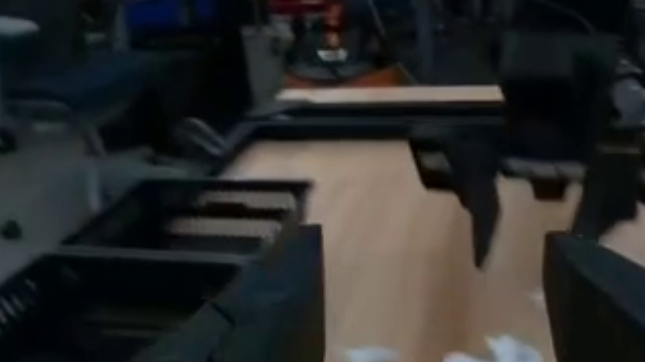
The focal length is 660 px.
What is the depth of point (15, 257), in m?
2.232
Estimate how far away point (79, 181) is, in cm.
278.4
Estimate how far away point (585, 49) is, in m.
0.402
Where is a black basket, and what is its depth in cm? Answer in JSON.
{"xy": [176, 219], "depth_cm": 52.6}
